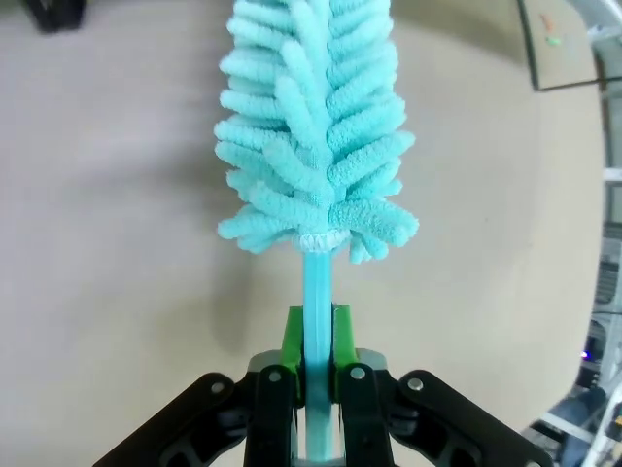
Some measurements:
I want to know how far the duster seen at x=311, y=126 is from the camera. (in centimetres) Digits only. 10.4
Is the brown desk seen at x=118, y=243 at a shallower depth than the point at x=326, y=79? no
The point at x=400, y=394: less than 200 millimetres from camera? yes
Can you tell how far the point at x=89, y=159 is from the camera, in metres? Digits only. 0.155
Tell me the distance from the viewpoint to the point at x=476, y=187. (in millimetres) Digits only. 261
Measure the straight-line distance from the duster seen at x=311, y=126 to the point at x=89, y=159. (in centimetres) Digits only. 12.5
